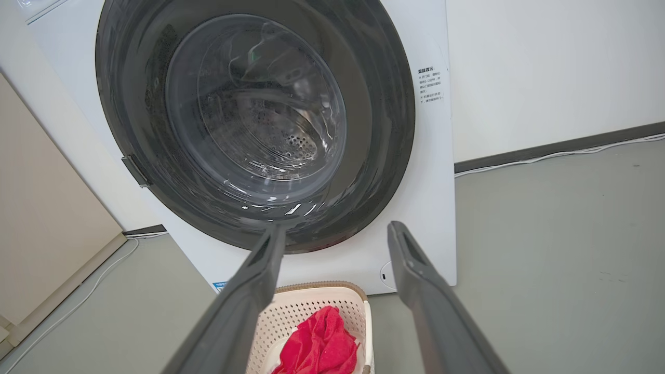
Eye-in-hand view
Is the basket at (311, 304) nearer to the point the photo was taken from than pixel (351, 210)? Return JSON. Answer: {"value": false}
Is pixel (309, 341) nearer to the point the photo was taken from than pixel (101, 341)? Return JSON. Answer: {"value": true}
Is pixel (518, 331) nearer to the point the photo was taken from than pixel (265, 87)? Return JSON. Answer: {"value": false}
